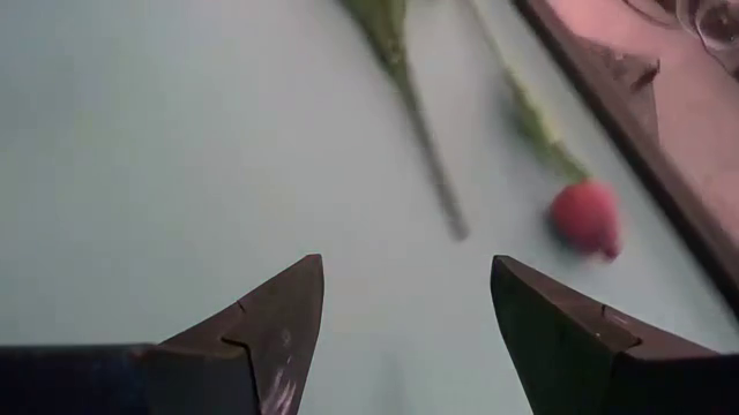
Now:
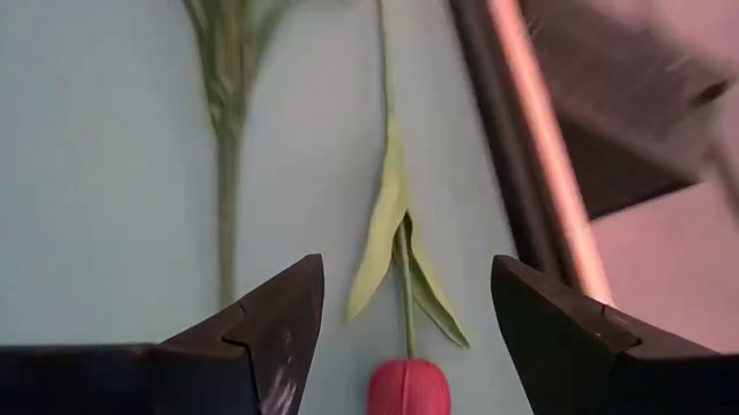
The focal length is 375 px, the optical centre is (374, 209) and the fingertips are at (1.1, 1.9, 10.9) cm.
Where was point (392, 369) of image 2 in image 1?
[573, 194]
